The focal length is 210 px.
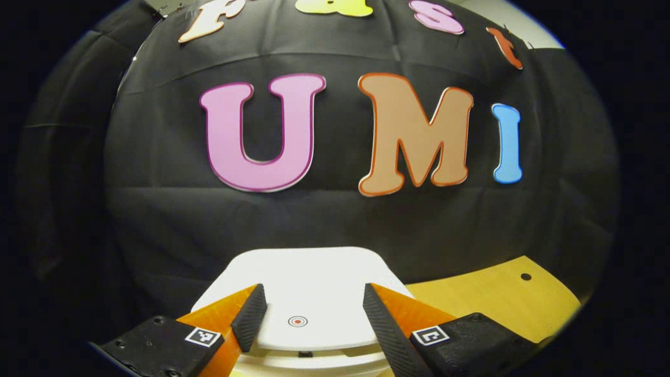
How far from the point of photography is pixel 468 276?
52.2cm

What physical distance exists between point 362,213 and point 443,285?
0.394 m

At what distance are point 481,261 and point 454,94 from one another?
626 millimetres

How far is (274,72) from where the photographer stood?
374 mm

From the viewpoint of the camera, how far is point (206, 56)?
1.134ft

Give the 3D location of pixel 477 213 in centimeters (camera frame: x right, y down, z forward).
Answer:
(43.8, 8.3, 50.6)

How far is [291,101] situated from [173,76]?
38.8 centimetres

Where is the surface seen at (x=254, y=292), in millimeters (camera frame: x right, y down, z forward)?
(-57, 86, 121)

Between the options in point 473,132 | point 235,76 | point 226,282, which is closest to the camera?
point 226,282

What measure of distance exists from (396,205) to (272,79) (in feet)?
1.455

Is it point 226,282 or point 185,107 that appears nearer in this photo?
point 226,282

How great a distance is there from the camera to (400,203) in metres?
0.478

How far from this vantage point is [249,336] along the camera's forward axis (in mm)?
83

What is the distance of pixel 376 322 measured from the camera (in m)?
0.102

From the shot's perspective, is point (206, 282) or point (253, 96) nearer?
point (253, 96)

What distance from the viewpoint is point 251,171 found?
1.417 ft

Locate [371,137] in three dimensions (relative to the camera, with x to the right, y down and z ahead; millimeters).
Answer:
(80, -125, 422)

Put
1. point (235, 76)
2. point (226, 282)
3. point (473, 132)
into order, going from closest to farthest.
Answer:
1. point (226, 282)
2. point (235, 76)
3. point (473, 132)

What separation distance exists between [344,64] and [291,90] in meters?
0.140

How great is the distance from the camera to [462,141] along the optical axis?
0.440m

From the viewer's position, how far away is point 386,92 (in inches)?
14.33

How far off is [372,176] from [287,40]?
0.434 meters

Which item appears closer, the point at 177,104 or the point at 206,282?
the point at 177,104
